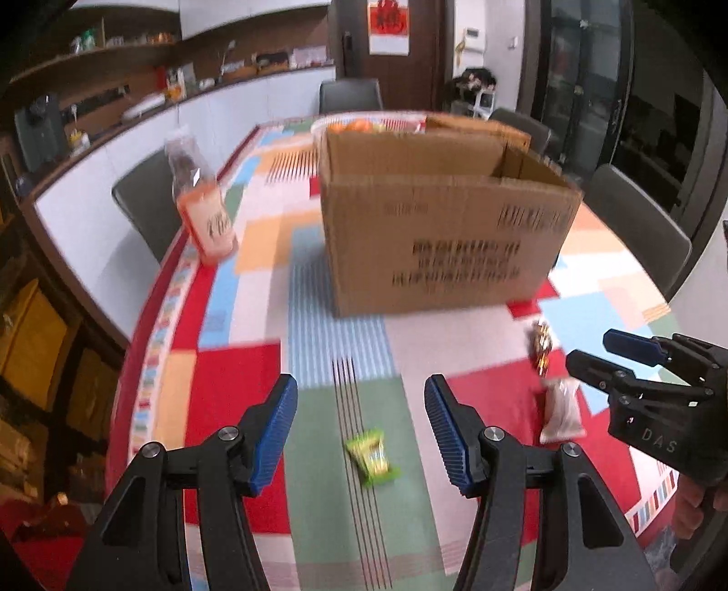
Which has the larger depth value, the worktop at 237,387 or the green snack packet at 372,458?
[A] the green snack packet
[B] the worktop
[B]
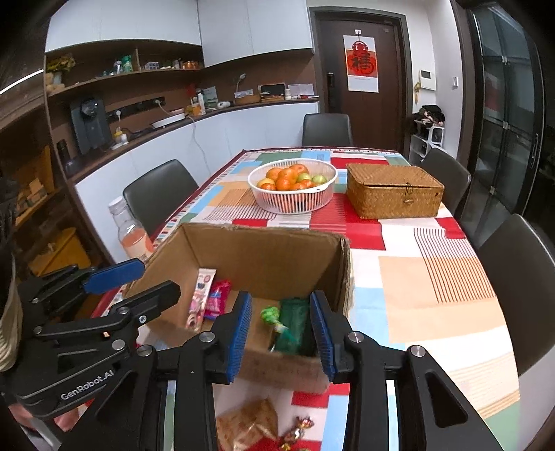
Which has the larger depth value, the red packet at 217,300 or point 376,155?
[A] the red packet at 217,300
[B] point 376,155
[B]
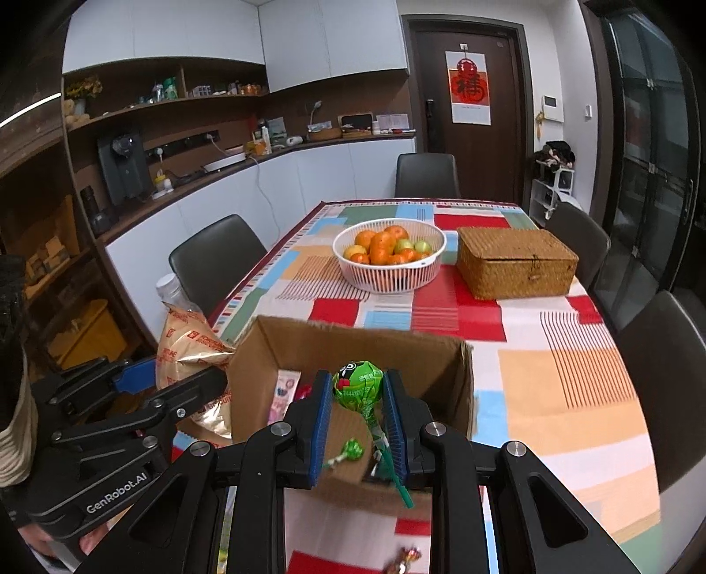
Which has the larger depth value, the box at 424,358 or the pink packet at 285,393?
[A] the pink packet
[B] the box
[A]
